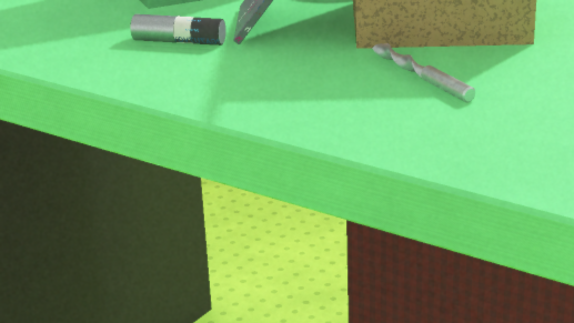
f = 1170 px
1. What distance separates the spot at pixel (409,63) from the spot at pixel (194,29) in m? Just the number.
0.12
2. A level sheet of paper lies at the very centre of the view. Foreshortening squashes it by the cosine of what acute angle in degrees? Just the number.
64
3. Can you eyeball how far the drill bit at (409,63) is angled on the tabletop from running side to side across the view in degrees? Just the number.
61
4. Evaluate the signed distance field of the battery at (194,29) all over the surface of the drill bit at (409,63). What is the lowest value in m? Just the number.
0.08
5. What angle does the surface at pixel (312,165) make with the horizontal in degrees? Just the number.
90
